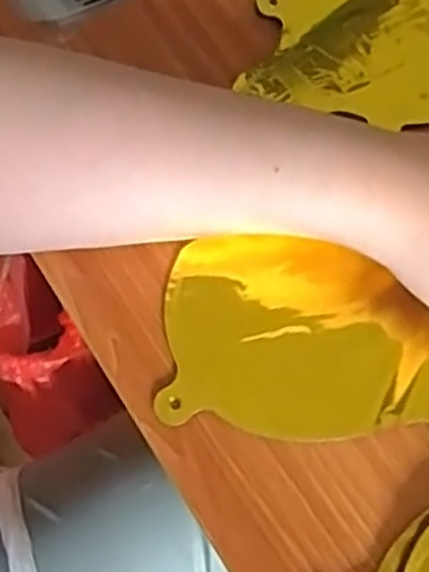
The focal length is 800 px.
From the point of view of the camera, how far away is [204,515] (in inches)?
12.65

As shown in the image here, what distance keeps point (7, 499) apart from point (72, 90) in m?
0.324

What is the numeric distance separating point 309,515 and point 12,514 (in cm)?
27.7

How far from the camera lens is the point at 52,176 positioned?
1.038 feet

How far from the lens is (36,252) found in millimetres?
343

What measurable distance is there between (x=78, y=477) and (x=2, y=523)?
0.180 ft

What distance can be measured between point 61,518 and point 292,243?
0.268 meters

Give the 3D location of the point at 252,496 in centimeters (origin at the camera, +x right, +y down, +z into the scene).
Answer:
(1.5, 8.1, 32.0)

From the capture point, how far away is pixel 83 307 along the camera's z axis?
0.352m

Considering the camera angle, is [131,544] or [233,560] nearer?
[233,560]

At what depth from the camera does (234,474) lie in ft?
1.060

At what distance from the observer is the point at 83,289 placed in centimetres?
35.4

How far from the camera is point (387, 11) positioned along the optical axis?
0.391 meters

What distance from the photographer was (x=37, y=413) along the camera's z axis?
0.670m

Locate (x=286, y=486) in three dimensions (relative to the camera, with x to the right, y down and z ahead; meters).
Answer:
(0.028, 0.077, 0.321)

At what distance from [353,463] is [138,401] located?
0.089 metres

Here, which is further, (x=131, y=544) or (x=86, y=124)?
(x=131, y=544)

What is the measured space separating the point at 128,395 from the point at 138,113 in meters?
0.114

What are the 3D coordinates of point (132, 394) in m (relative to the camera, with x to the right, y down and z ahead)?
(-0.033, 0.043, 0.333)

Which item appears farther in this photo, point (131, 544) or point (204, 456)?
point (131, 544)

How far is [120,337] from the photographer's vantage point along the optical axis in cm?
34.5
